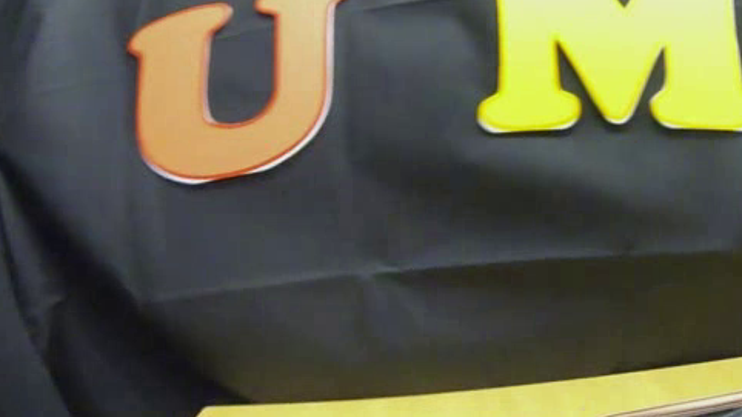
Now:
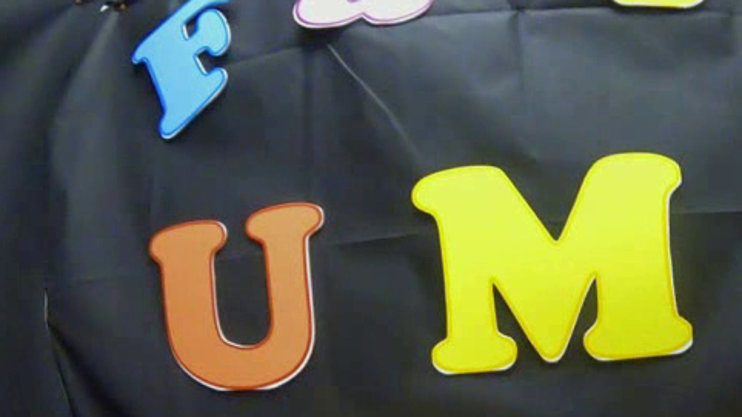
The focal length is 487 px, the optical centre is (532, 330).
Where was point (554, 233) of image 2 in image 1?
[622, 0]
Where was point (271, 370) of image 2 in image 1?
[269, 146]
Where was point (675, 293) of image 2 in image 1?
[741, 72]
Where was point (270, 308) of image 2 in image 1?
[276, 77]
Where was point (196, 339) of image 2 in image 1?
[173, 127]
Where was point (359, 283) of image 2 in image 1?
[392, 45]
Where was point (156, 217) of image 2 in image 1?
[143, 17]
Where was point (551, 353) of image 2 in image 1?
[617, 114]
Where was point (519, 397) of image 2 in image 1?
[579, 162]
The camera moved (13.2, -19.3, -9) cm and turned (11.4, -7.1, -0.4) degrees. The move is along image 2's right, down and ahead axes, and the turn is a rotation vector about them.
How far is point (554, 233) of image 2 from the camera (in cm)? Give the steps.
Match in image 1: (622, 0)
Lens distortion: too large to triangulate
Depth ≈ 57.5 cm
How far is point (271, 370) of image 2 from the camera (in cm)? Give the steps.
Match in image 1: (269, 146)
Lens distortion: too large to triangulate
Depth ≈ 60.1 cm
